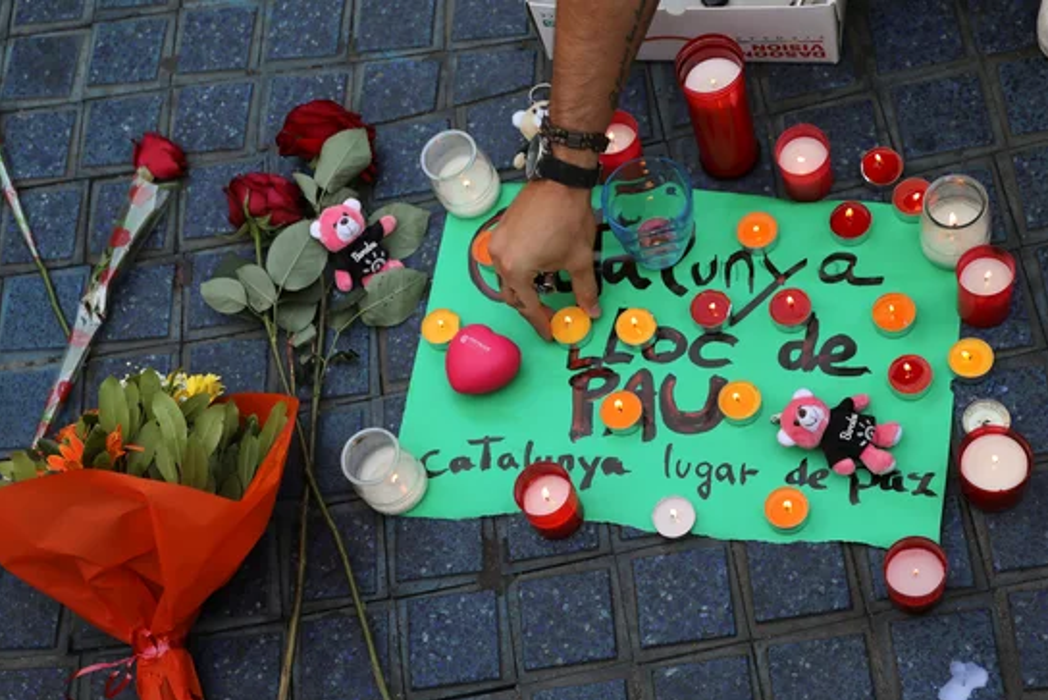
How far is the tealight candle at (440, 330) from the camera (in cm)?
224.2
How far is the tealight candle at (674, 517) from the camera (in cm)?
203.5
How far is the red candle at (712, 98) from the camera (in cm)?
219.3
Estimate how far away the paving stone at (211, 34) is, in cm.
265.2
